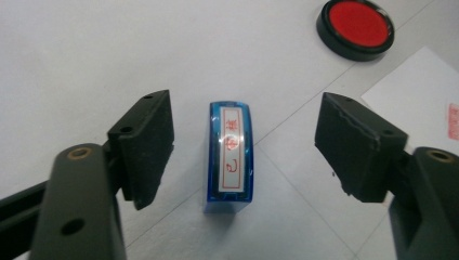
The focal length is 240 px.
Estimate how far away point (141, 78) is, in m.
0.17
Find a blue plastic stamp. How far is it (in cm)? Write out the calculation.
Pixel: (228, 186)
Opposite edges: (207, 157), (252, 157)
Size in pixels = 252 - 207 = 45 px
Actual size ~ 1.9 cm
Distance from the camera = focal length * actual size / size in pixels = 240 * 1.9 / 45 = 10.1 cm
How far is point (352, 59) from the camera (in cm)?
20.6
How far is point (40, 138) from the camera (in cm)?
14.6
